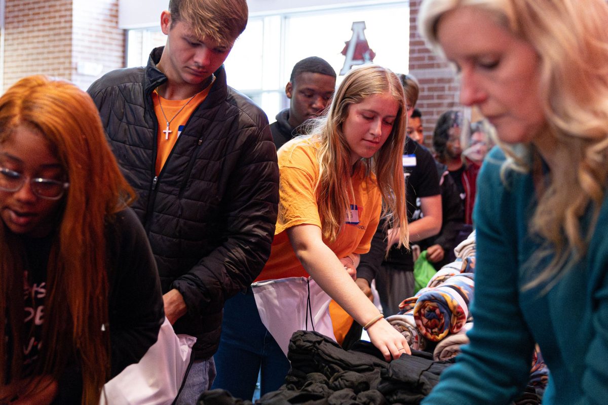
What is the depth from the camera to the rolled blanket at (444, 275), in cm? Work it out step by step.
Edge pixels: (427, 283), (462, 263)
True size across the line of sight ≈ 18.2 cm
Size in pixels = √((462 − 427)² + (283 − 263)²) = 40 px
Focal length ≈ 660 px
Distance = focal length × true size ÷ size in pixels = 660 × 18.2 ÷ 40 = 300.3 cm
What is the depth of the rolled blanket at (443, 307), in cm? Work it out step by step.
Edge pixels: (472, 273), (423, 337)
True size across the line of sight ≈ 28.0 cm
Size in pixels = √((472 − 423)² + (337 − 273)²) = 81 px
Distance = focal length × true size ÷ size in pixels = 660 × 28.0 ÷ 81 = 228.1 cm
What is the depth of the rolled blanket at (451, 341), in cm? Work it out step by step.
Edge pixels: (433, 353), (472, 325)
True size across the line of sight ≈ 16.5 cm
Size in pixels = √((472 − 433)² + (353 − 325)²) = 48 px
Distance = focal length × true size ÷ size in pixels = 660 × 16.5 ÷ 48 = 226.9 cm
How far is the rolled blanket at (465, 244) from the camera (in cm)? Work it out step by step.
Edge pixels: (454, 254), (475, 234)
True size across the line of sight ≈ 14.8 cm
Size in pixels = √((475 − 454)² + (254 − 234)²) = 29 px
Distance = focal length × true size ÷ size in pixels = 660 × 14.8 ÷ 29 = 336.8 cm
